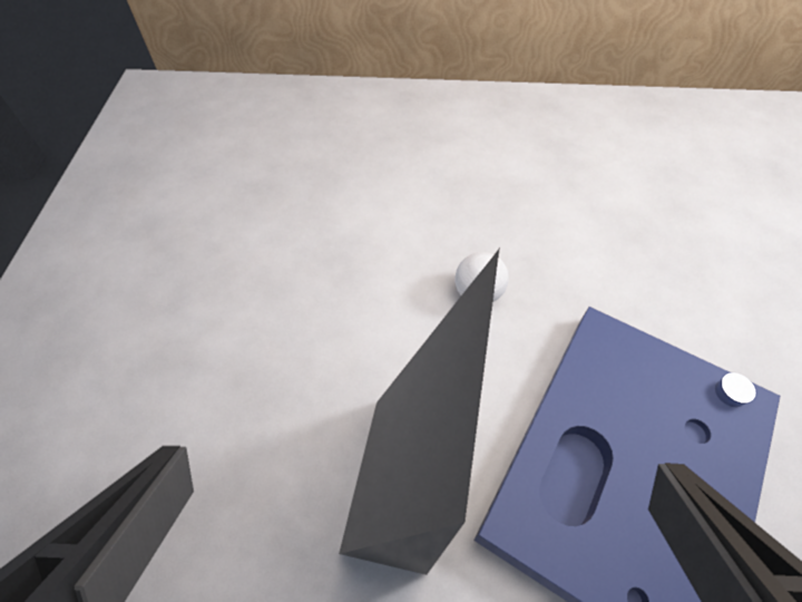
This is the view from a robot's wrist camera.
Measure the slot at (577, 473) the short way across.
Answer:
33mm
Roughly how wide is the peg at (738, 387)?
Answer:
19mm
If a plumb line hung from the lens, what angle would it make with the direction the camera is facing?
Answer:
33 degrees
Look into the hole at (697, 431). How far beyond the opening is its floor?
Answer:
6mm
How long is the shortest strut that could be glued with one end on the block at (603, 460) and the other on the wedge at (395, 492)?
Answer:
24mm
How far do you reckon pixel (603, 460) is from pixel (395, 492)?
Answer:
169mm
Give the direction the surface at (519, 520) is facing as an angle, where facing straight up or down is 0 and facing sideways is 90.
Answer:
0 degrees
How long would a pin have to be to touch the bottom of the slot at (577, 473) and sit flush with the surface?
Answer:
17mm
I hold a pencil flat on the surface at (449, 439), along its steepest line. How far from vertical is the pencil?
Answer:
16 degrees
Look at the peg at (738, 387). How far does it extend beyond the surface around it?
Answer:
9mm
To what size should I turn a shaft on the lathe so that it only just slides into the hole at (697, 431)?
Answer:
16mm
